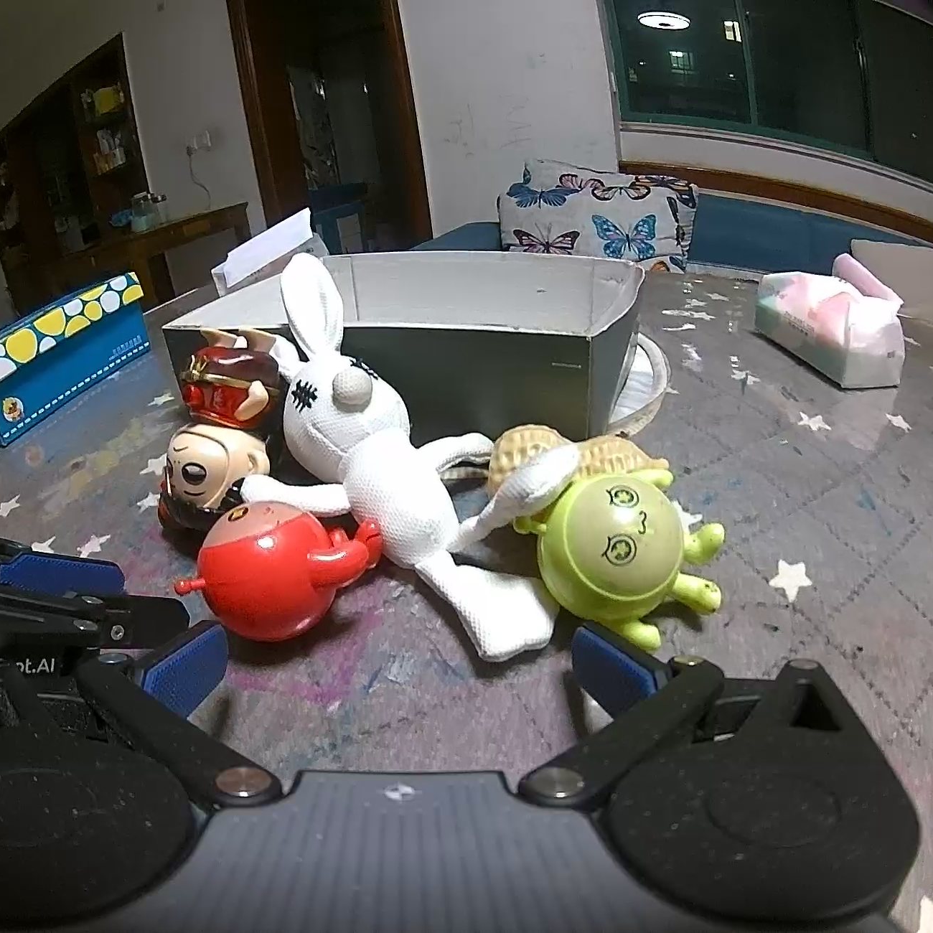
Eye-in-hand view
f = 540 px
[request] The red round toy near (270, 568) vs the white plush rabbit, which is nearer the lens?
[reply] The red round toy is the nearer one.
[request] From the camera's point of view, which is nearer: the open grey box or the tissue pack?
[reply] The open grey box is closest.
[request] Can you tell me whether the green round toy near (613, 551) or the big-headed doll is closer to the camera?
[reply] It's the green round toy.
